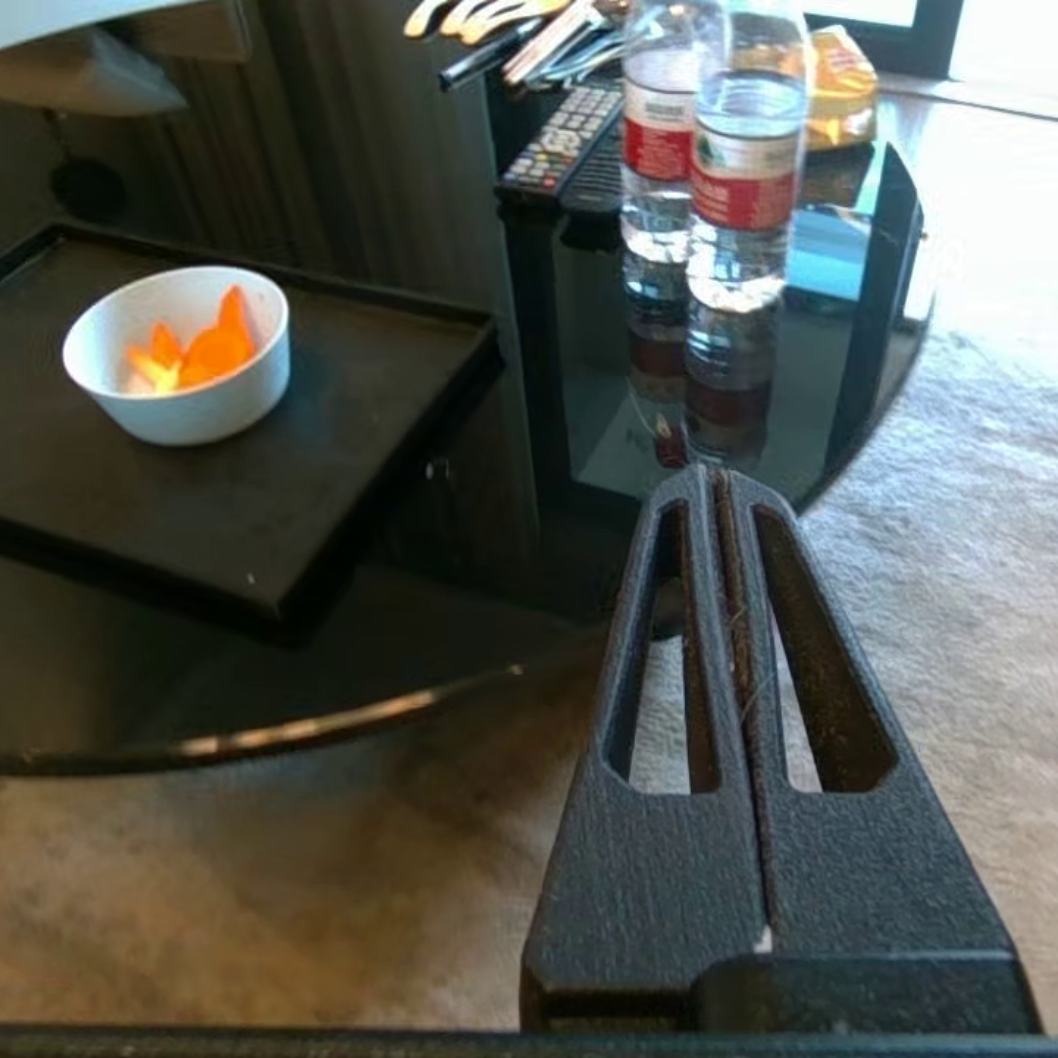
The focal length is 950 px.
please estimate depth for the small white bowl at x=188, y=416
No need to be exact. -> About 51 centimetres.
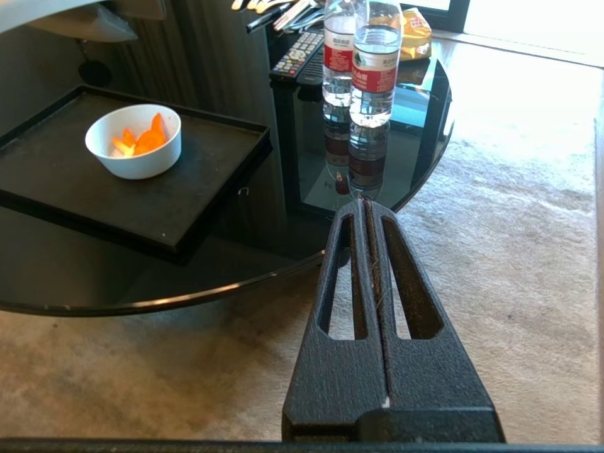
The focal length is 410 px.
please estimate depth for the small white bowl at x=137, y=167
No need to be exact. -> About 52 centimetres.
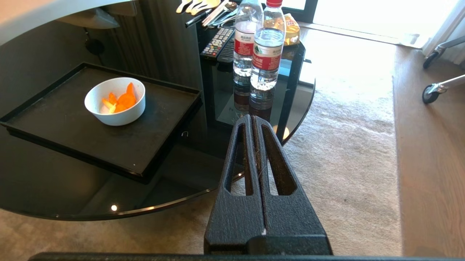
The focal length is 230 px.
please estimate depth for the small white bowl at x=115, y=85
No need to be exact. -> About 53 centimetres.
